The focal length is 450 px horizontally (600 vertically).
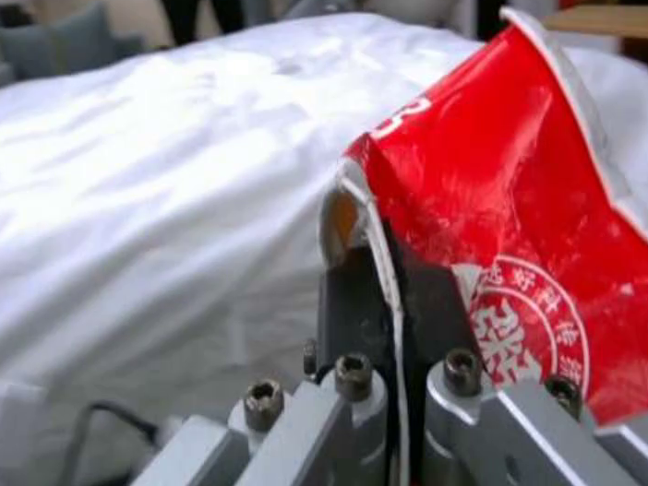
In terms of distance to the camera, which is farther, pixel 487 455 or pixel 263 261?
pixel 263 261

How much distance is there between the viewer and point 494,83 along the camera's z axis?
15.6cm

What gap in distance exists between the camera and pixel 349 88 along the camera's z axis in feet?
1.842

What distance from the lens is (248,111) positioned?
1.771ft

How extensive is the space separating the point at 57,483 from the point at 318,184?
347 mm

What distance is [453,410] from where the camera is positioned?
88 mm

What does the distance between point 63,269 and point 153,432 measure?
0.507 ft

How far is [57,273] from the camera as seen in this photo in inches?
16.74

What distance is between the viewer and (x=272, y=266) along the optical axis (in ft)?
1.491

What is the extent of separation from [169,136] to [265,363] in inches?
8.48

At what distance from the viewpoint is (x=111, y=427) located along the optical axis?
462 millimetres

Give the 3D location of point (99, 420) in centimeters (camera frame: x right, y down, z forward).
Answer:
(-22.4, 13.3, 45.2)

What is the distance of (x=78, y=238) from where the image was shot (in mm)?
433

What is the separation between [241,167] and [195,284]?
0.338 ft

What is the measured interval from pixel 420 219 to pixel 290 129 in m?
0.378

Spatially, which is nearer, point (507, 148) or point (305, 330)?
point (507, 148)

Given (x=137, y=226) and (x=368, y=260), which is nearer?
(x=368, y=260)

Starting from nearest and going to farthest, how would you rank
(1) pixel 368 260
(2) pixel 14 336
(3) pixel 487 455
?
1. (3) pixel 487 455
2. (1) pixel 368 260
3. (2) pixel 14 336

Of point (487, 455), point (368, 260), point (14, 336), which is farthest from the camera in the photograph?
point (14, 336)

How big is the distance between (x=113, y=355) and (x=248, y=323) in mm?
131

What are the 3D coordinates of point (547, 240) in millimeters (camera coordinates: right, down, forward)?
(70, -1, 139)

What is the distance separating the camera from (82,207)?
17.51 inches

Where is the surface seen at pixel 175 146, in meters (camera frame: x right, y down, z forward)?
(-0.159, -0.078, 0.492)
